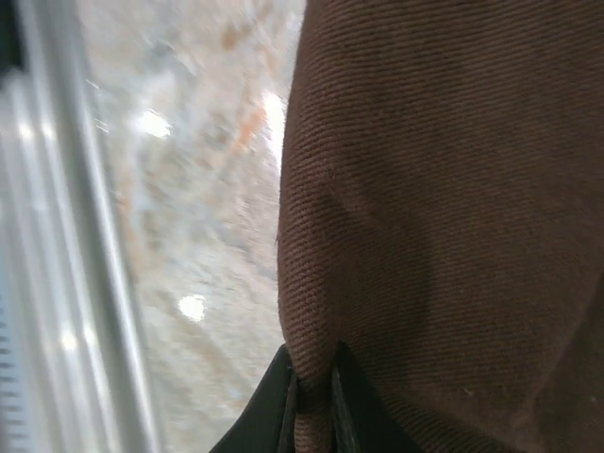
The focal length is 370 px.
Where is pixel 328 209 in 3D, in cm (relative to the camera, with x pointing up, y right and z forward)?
(0.5, 0.6, 9.2)

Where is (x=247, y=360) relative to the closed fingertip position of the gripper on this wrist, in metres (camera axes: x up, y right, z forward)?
(-0.031, -0.031, 0.089)

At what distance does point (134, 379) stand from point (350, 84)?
0.691ft

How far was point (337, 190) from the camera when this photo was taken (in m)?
0.09

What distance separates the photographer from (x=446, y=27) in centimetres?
9.8

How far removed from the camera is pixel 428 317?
0.356 ft

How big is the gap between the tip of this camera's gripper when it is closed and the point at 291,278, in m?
0.03

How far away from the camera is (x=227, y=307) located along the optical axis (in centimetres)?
18.6

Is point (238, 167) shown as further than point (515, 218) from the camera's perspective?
Yes

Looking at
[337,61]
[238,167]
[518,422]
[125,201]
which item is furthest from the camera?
[125,201]

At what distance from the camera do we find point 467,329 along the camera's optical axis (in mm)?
109

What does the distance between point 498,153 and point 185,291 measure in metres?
0.16

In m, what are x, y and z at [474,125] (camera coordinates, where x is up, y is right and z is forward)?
(0.029, 0.048, 0.105)

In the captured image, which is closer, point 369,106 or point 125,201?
point 369,106

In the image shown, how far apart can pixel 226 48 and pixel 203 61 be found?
14mm

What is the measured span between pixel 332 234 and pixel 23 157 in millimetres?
250

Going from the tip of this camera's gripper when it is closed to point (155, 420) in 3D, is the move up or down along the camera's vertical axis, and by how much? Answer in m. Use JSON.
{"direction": "down", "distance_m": 0.079}

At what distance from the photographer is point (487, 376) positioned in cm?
11.0

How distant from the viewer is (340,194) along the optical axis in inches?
3.67

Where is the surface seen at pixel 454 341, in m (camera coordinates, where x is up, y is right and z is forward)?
(-0.033, 0.043, 0.108)

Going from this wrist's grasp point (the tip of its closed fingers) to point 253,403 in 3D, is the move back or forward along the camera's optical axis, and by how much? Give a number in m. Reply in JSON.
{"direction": "back", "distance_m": 0.031}

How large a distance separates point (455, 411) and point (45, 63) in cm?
28.2

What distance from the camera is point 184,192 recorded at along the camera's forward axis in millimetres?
191

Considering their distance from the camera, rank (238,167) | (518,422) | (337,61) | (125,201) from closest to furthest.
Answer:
(337,61), (518,422), (238,167), (125,201)

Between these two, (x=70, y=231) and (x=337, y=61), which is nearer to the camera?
(x=337, y=61)

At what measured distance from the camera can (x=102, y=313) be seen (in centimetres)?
22.3

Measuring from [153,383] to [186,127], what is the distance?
0.15m
